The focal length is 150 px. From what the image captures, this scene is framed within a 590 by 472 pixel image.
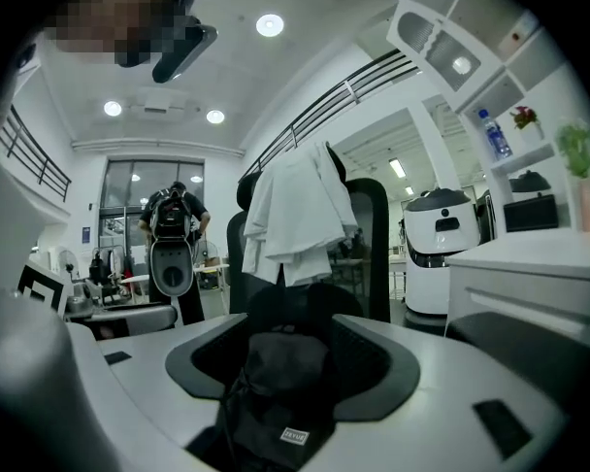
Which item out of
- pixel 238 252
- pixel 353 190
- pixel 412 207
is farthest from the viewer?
pixel 412 207

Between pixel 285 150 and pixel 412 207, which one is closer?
pixel 412 207

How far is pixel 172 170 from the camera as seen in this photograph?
3.59 m

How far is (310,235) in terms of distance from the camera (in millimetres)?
295

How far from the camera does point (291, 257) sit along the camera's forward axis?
318 millimetres

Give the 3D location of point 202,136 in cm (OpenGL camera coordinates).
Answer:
(-291.2, 322.3, -370.0)

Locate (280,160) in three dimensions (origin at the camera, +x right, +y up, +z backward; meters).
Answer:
(-0.040, 0.218, -0.398)

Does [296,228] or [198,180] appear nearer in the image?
[296,228]

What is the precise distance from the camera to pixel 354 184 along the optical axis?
387 millimetres

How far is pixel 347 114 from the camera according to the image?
6.232 ft

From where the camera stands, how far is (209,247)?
3.83 meters

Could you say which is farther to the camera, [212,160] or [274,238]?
[212,160]

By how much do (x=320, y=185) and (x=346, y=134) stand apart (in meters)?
2.35

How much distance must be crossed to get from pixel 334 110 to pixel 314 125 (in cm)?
49.5

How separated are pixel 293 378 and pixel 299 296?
0.18m

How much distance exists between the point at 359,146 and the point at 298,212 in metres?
3.11

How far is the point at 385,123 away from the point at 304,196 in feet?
7.99

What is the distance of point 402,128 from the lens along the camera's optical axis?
2.01 meters

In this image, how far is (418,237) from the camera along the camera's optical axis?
0.84 metres

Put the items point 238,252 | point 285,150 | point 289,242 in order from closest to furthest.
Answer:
point 289,242 < point 238,252 < point 285,150

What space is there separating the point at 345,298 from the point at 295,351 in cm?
15.7

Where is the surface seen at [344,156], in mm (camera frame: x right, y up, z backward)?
(1032, 1668, -2815)

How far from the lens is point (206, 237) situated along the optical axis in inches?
155.00
